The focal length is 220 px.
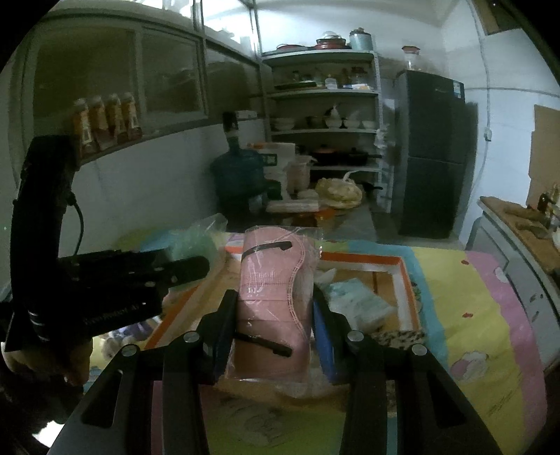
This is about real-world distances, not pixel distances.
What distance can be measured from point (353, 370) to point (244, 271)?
0.082m

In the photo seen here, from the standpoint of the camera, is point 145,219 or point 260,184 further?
point 260,184

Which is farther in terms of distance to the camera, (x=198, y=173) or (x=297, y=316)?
(x=198, y=173)

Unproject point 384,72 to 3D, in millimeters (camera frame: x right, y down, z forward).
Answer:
(1039, -1595, 1407)

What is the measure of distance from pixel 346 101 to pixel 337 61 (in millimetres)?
445

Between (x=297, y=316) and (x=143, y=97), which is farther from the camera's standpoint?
(x=143, y=97)

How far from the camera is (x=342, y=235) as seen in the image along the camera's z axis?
96.4 cm

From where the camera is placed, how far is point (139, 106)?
59.2cm

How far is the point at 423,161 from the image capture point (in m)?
1.358

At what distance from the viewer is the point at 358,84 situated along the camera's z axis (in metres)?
1.443

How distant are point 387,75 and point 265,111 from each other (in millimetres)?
1272

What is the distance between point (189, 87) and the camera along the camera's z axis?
0.890 meters

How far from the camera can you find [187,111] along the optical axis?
3.018ft

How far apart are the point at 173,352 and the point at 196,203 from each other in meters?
0.963

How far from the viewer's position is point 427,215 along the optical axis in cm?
159.1

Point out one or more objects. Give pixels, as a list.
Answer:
- pastel cartoon-print mat (469,301)

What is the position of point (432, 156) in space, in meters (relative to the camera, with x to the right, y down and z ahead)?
(1.263, -0.665, 1.311)

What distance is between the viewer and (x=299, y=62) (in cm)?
152.6
